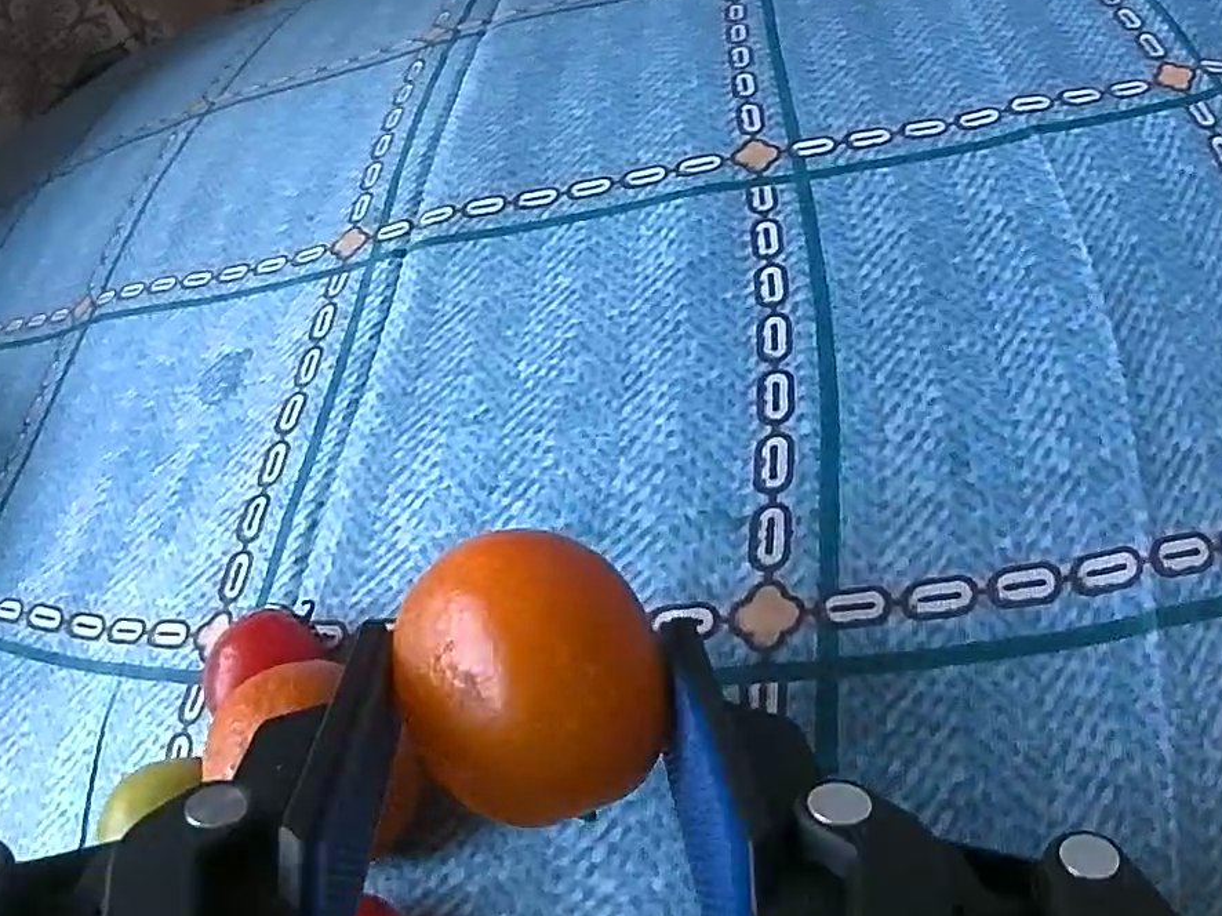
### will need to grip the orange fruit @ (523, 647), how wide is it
34 mm

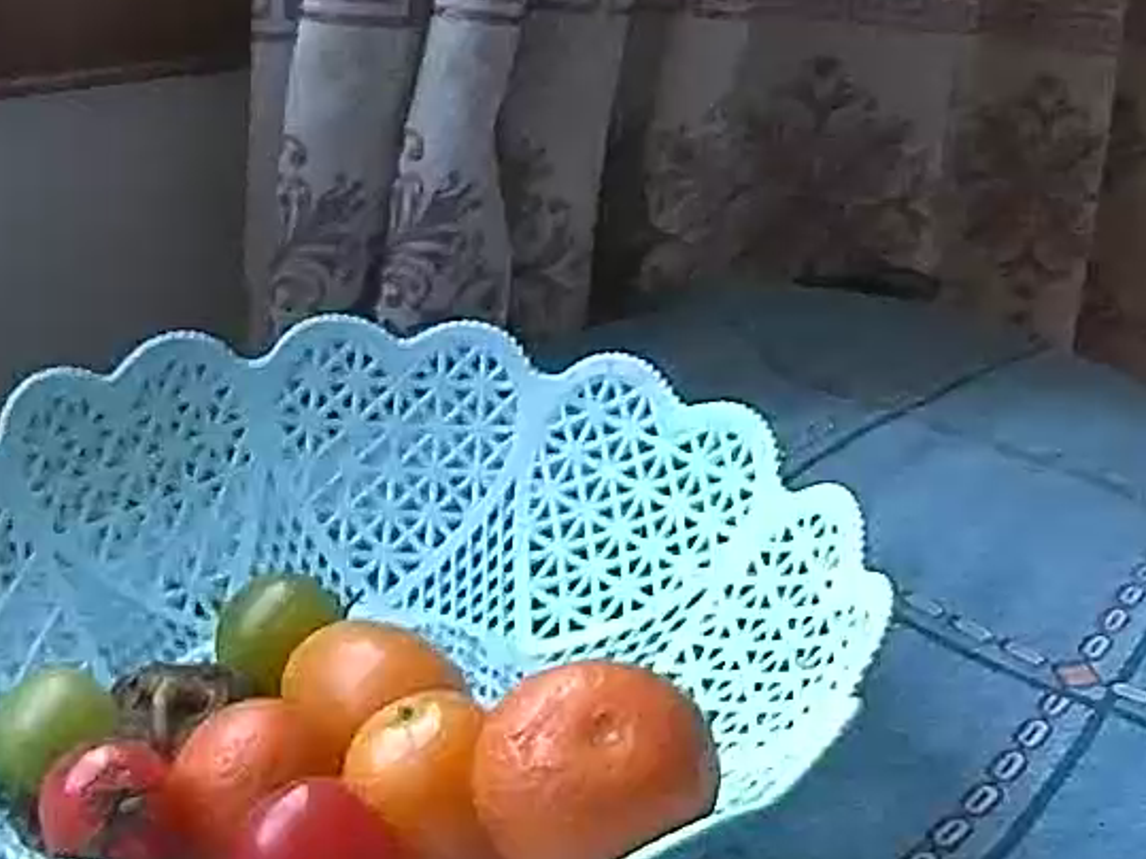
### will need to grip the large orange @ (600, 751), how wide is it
39 mm

